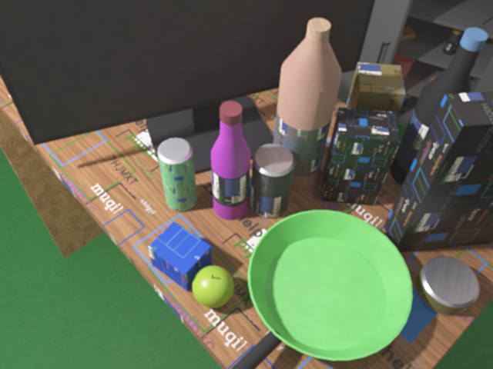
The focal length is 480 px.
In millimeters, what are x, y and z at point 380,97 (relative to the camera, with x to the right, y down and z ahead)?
(209, -137, 758)

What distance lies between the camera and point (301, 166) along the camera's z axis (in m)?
0.808

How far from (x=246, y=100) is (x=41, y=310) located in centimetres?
117.7

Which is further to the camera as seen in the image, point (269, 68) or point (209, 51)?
point (269, 68)

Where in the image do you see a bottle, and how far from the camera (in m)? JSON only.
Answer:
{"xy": [307, 102], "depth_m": 0.694}

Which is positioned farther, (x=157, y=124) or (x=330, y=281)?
(x=157, y=124)

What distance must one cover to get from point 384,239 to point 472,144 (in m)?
0.226

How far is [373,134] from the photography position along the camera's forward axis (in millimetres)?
721

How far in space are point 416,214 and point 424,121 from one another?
154 mm

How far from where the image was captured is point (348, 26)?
0.844 metres

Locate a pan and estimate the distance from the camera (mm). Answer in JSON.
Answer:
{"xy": [326, 287], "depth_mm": 746}

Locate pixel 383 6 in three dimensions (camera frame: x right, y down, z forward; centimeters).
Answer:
(50.2, -65.5, 177.9)

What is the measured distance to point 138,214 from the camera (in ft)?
2.702

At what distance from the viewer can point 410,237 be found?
2.470ft

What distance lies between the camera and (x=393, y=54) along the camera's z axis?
182.1 centimetres

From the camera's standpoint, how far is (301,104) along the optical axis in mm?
699

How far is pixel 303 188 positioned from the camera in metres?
0.861

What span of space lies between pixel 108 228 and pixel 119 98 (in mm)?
216

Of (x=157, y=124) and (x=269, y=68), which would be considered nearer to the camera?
(x=269, y=68)
